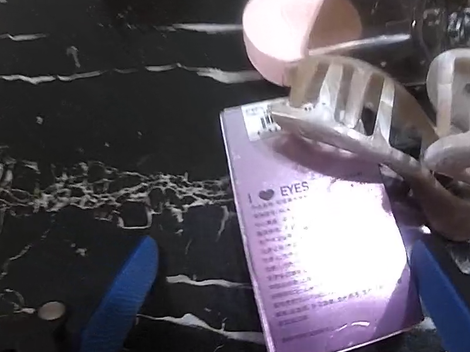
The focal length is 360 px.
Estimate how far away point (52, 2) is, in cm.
18.4
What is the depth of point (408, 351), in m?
0.11
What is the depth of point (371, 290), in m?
0.11
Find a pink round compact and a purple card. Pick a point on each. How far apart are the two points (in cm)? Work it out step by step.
Pink round compact: at (279, 15), depth ≈ 14.6 cm
Purple card: at (325, 250), depth ≈ 11.1 cm
Offset in the image plane ≈ 8.9 cm
Depth offset = 14.6 - 11.1 = 3.5 cm
Distance = √(offset in the image plane² + depth offset²) = √(8.9² + 3.5²) = 9.6 cm
